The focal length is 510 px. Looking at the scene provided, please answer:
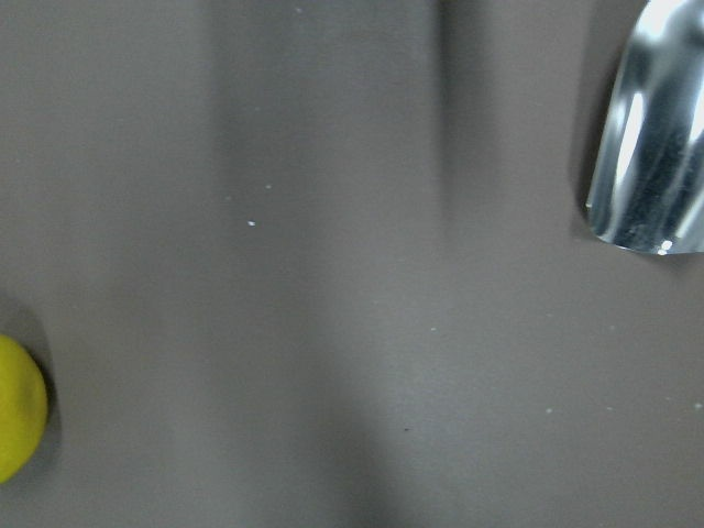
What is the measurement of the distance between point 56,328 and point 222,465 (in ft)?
0.429

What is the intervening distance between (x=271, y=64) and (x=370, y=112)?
61mm

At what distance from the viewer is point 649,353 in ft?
0.960

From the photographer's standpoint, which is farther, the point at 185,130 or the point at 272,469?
the point at 272,469

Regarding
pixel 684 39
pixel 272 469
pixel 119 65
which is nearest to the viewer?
pixel 684 39

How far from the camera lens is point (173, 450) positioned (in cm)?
31.2

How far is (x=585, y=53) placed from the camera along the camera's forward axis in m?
0.273

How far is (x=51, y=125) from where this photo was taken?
0.291 m

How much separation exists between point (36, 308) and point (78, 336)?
30 millimetres

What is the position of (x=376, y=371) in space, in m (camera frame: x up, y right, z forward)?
(-0.064, 0.014, 0.300)

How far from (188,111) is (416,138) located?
12.9 cm

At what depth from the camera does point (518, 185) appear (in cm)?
28.3

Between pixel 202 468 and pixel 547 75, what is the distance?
30.4 cm

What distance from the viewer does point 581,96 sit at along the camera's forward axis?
276 millimetres

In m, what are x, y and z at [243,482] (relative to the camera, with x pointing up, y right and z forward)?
(-0.135, -0.067, 0.313)

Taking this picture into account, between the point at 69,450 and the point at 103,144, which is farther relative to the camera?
the point at 69,450

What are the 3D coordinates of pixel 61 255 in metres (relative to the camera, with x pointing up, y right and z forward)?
(0.004, -0.173, 0.301)

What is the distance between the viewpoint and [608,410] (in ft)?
0.977

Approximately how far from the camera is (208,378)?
306 mm

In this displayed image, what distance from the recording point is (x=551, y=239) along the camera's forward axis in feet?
0.940

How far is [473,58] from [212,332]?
214 mm

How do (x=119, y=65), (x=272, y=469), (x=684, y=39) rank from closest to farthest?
(x=684, y=39), (x=119, y=65), (x=272, y=469)

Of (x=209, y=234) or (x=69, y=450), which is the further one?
(x=69, y=450)
